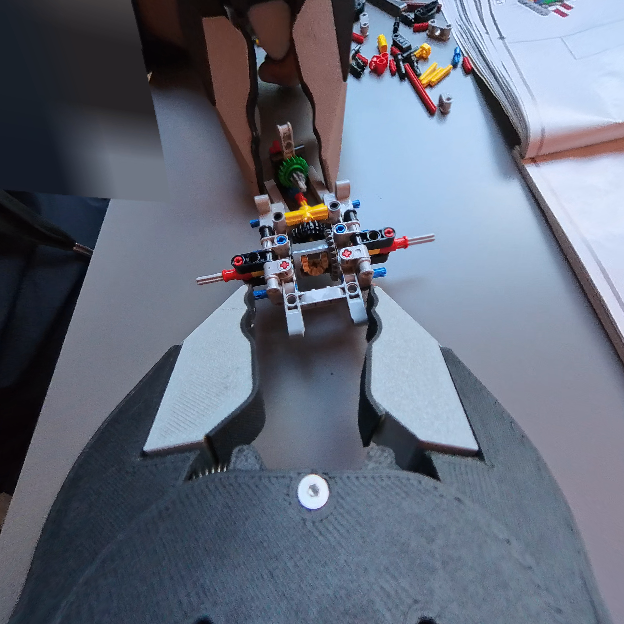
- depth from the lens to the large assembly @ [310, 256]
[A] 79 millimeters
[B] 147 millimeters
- B
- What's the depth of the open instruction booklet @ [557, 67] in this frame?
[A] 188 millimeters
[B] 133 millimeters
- A
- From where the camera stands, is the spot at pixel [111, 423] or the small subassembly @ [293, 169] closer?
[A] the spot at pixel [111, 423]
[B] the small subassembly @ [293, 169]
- A
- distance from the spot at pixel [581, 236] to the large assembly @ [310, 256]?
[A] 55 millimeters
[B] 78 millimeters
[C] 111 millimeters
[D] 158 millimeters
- D
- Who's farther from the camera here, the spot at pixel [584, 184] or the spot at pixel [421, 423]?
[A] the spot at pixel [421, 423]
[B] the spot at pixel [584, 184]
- B
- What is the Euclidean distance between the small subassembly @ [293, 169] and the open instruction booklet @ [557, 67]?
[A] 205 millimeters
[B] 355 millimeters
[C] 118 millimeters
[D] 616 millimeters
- A
